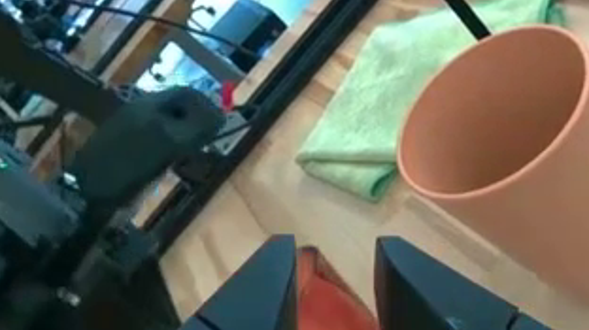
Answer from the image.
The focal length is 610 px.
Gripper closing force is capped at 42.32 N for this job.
Q1. What's nearer the camera in this picture, the surface at (569, 4) or the surface at (382, 16)?
A1. the surface at (569, 4)

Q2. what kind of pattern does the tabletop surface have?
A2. Light wood grain

Q3. How far apart are the tan cup near (540, 168) and the surface at (172, 136) in real space, point to point?
A3. ~130 millimetres

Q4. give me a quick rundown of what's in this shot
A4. A wrist camera view of a wooden tabletop with a large orange-tan cup, a folded green cloth, a red object by the dark gripper fingers, and blurry robot hardware on the left.

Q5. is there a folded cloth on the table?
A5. Yes, there is.

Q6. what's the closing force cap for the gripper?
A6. The cap is 42.32 N.

